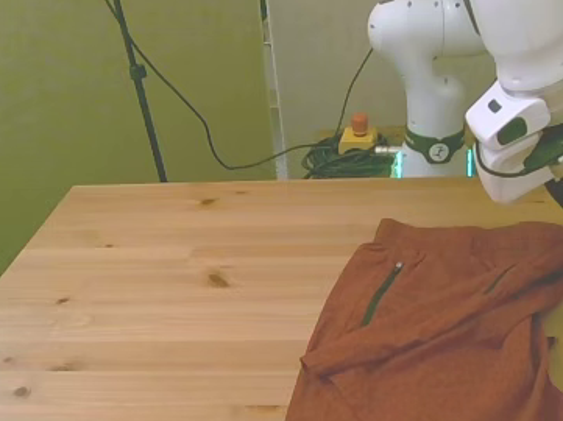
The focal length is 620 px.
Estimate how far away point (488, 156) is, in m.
0.63
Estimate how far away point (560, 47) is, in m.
0.56
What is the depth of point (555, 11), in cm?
53.3
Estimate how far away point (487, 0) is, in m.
0.53
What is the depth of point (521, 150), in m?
0.64
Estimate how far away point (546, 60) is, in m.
0.56
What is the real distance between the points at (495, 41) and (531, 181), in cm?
17.1
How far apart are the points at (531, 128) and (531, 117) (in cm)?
1.3
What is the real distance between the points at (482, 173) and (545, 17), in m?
0.17
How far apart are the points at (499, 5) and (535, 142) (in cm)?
16.3
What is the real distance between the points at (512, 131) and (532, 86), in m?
0.05
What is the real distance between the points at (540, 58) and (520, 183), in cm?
14.8
